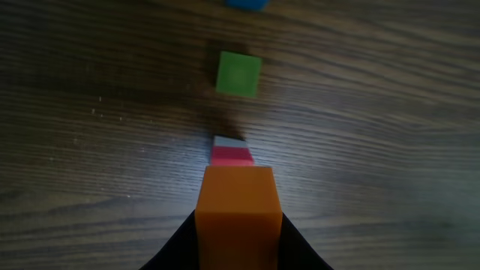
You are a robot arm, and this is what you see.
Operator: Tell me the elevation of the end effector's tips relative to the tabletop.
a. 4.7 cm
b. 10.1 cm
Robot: b.
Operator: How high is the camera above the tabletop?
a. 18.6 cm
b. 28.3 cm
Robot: a.
